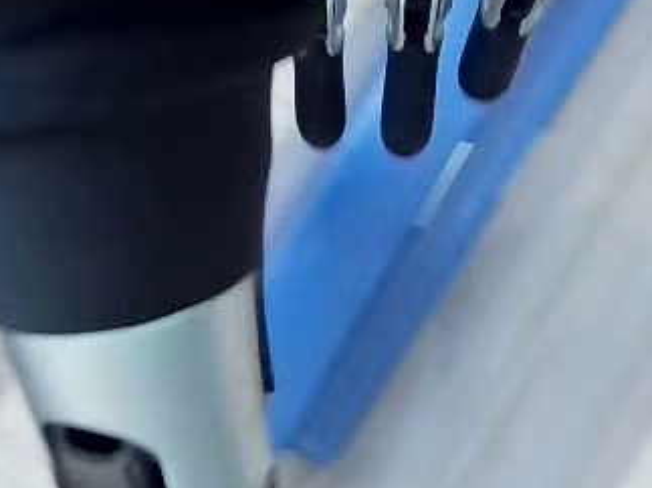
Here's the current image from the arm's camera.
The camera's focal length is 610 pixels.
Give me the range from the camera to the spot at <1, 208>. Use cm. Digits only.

6.5

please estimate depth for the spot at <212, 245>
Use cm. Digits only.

7.4

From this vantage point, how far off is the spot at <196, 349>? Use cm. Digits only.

8.1

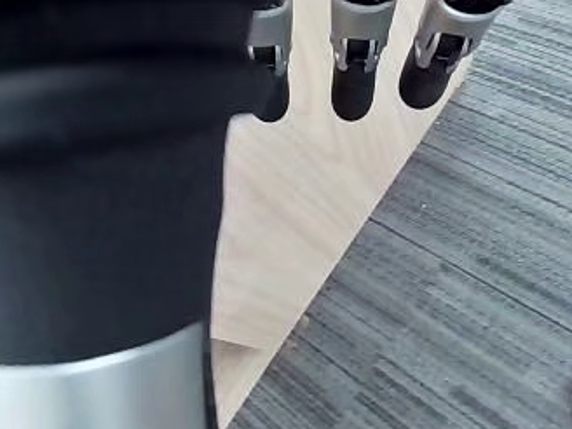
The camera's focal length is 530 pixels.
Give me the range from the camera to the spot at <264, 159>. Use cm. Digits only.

43.5

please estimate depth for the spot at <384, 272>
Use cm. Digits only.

66.4

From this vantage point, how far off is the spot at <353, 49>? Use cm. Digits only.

16.6

